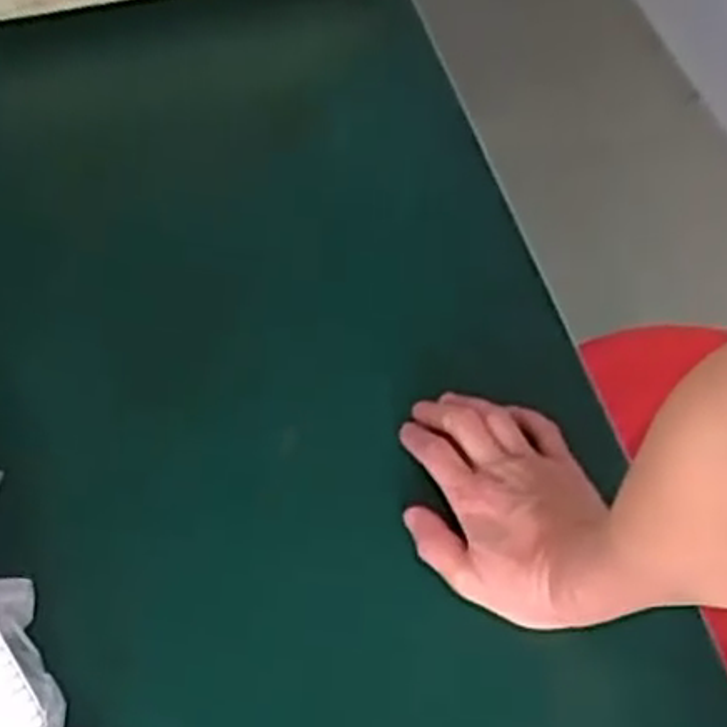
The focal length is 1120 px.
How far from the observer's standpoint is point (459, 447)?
591mm

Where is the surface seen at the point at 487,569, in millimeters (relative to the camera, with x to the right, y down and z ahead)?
(59, 101, 555)

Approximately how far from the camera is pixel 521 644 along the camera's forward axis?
1.823 feet

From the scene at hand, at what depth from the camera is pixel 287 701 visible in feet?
1.837

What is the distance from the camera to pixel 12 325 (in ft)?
2.992

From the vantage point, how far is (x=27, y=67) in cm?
85.6

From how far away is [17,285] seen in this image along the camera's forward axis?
2.950 ft

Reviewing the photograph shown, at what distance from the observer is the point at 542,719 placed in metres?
0.546

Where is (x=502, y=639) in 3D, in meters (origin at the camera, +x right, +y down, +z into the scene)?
(0.067, 0.136, 0.558)

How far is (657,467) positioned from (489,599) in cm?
20.8

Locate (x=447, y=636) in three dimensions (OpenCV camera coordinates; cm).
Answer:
(4.1, 13.6, 56.2)

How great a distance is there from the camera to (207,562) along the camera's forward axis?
58.7cm

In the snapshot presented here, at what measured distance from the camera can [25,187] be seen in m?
0.871
